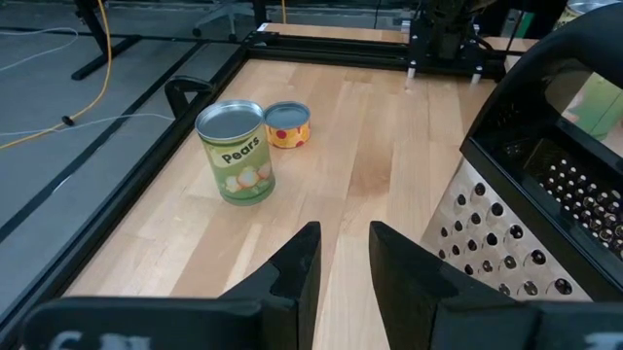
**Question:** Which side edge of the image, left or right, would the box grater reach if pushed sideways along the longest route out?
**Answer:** left

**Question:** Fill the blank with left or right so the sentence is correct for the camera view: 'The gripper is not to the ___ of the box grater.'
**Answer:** right

